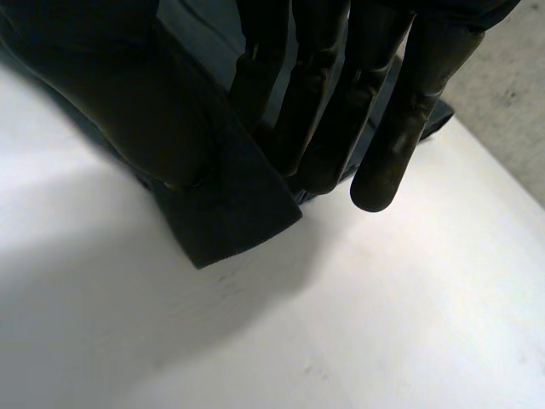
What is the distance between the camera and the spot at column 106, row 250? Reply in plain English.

In this image, the depth of the spot at column 106, row 250 is roughly 116 millimetres.

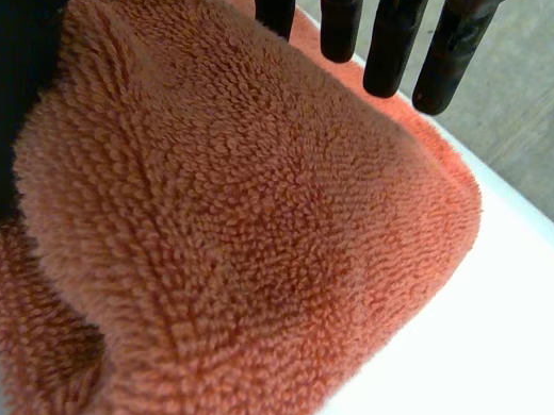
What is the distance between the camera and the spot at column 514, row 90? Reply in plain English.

In this image, the depth of the spot at column 514, row 90 is roughly 603 millimetres.

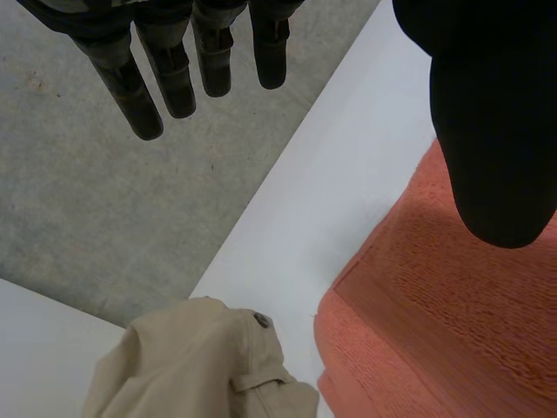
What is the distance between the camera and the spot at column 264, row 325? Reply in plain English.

In this image, the depth of the spot at column 264, row 325 is roughly 333 millimetres.

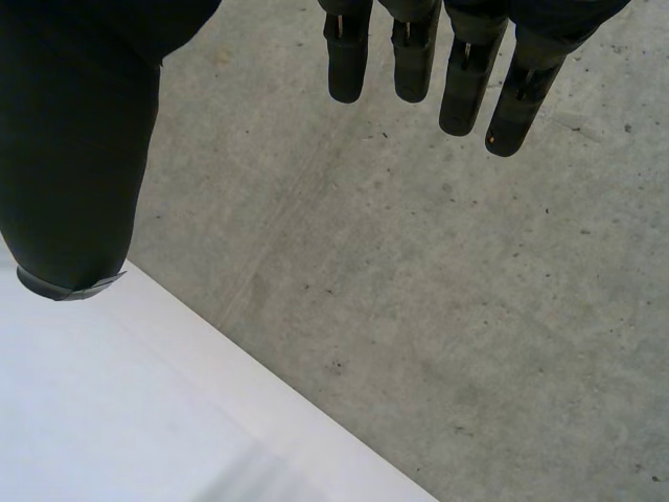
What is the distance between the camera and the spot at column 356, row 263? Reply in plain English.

In this image, the depth of the spot at column 356, row 263 is roughly 656 millimetres.

